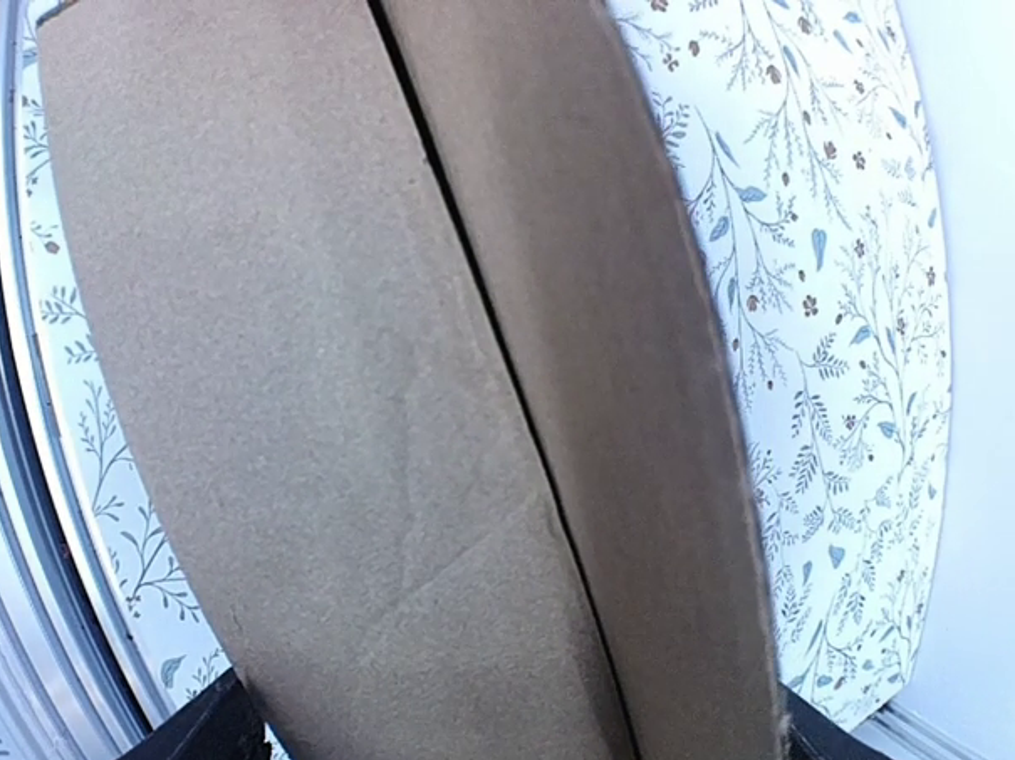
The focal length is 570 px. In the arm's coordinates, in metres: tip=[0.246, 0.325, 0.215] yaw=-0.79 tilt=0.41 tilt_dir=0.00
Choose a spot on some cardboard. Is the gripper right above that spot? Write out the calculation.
Cardboard: at (322, 415)
Spot straight below the gripper: (487, 694)
Gap right in the image ≈ -0.024 m
Gap up in the image ≈ 0.052 m
Image right, in the arm's axes = (cos(yaw), sin(yaw)) = (cos(-0.79), sin(-0.79)) = (0.704, -0.710)
Image up, in the arm's axes = (-sin(yaw), cos(yaw)) = (0.710, 0.704)
Move = gap right × image right + gap up × image up = -0.024 × (0.704, -0.710) + 0.052 × (0.710, 0.704) = (0.020, 0.054) m
New position = tip + move = (0.246, 0.325) + (0.020, 0.054) = (0.266, 0.379) m
Length of the move = √(0.020² + 0.054²) = 0.058 m
Lined up (within 0.02 m)? 0.058 ≥ 0.02, so no
